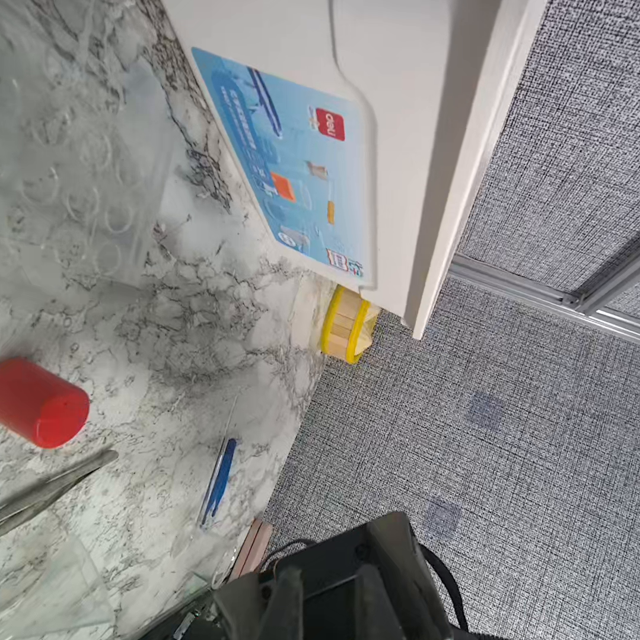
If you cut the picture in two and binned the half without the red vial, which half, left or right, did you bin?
right
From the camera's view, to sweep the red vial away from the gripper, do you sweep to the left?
yes
